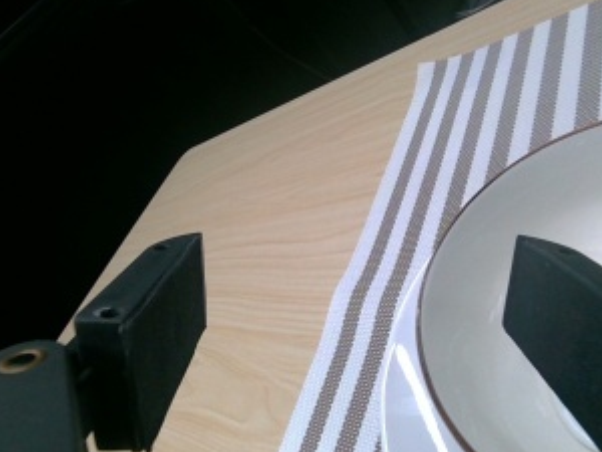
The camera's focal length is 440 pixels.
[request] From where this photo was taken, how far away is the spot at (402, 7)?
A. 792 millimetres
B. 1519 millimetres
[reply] B
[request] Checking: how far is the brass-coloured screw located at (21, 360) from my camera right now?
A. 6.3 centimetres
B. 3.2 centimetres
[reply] A
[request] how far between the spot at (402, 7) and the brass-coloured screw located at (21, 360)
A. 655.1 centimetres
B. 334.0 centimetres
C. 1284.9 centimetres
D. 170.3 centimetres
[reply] D
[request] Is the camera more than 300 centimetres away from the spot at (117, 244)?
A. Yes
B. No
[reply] B
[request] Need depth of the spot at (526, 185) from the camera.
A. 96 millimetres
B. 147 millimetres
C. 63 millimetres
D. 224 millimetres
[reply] B
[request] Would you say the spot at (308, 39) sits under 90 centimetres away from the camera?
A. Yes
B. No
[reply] B
